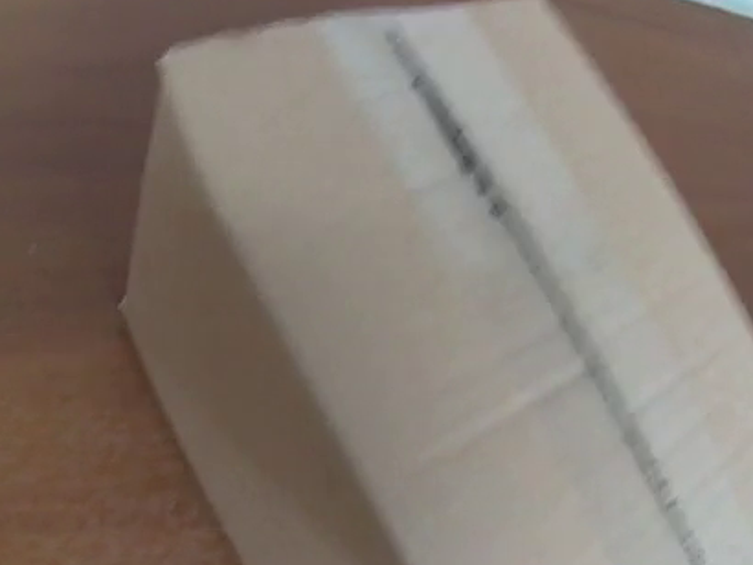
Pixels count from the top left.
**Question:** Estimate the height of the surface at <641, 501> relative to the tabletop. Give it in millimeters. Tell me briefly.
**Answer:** Its height is 163 mm.

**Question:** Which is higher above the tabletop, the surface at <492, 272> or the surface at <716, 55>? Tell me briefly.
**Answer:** The surface at <492, 272> is higher.

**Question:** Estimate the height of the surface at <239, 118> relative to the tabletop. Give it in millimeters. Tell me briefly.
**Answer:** Its height is 163 mm.

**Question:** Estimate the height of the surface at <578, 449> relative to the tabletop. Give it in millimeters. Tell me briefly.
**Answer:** Its height is 162 mm.

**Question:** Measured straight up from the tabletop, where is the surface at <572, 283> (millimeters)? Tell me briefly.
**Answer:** Its height is 163 mm.

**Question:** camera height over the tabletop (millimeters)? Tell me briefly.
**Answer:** It's 320 mm up.

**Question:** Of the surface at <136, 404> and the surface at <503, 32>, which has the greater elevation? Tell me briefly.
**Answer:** The surface at <503, 32> is higher.

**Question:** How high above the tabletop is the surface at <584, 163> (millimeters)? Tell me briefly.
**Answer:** Its height is 163 mm.

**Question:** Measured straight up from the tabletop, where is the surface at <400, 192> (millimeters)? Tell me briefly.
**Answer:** It's 162 mm up.

